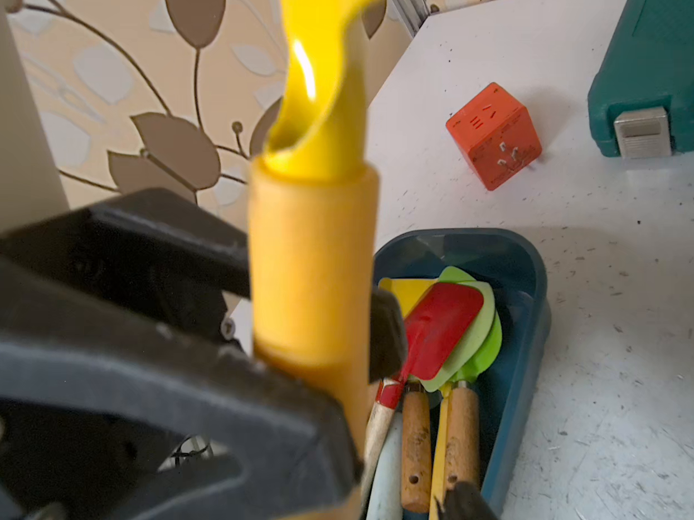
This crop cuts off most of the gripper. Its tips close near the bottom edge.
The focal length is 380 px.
**Question:** Left or right of the claw is the red shovel?
1. right
2. left
**Answer:** 1

